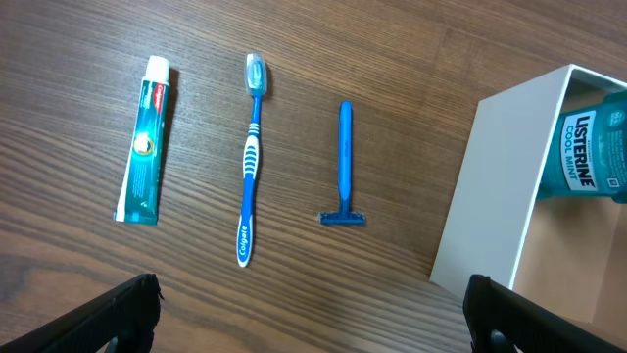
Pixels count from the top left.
The forward offset of the blue razor at 345,217 from the gripper's fingertips along the gripper's pointing direction is 0.174 m.
The gap between the jaw tips and the box at 547,245 is about 0.329 m.
To line up with the toothpaste tube at 138,202, the gripper must shift left.
The end effector reaches the blue-and-white toothbrush at 256,76 with its fingertips after moving 0.050 m to the left, 0.029 m up and 0.214 m forward.
Along where the gripper points, the separation between its tips and the toothpaste tube at 138,202 is 0.164 m.
